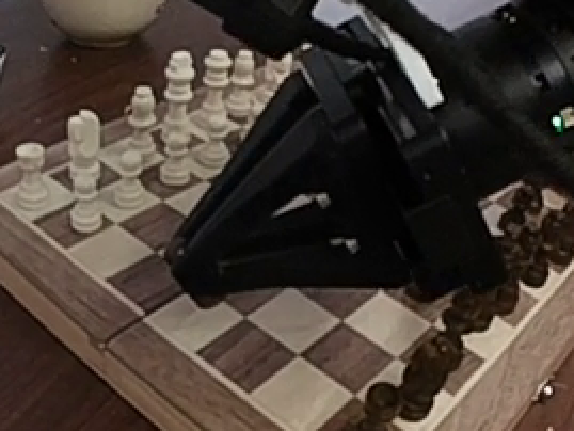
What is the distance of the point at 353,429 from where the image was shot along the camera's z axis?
253 millimetres

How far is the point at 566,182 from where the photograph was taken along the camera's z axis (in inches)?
5.56

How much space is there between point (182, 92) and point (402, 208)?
0.714ft

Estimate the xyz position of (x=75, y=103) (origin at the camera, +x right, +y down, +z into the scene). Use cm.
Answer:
(-14.9, -8.2, 49.5)

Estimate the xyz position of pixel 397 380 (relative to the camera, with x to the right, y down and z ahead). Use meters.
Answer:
(0.046, 0.068, 0.287)

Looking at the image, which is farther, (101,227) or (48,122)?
(48,122)

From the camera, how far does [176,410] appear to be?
0.866 feet

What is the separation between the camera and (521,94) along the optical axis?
20.8 centimetres

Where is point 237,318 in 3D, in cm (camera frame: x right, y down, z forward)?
(-2.1, 4.4, 30.3)

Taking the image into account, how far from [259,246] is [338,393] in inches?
2.80

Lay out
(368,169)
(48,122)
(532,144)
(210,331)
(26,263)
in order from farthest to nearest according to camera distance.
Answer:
(48,122)
(26,263)
(210,331)
(368,169)
(532,144)

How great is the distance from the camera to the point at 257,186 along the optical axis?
0.228 m

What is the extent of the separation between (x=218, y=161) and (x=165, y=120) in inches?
1.65

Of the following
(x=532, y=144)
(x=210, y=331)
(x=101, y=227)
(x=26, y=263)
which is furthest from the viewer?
(x=101, y=227)

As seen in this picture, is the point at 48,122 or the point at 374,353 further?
the point at 48,122

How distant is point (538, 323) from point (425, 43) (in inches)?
9.14

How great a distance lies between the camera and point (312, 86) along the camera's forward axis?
23.0cm

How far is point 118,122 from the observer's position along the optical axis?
430 millimetres

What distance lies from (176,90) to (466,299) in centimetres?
19.8

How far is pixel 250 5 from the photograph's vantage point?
0.189m

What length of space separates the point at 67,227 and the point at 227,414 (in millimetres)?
135

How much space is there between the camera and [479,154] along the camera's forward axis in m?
0.204

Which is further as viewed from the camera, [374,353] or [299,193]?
[374,353]
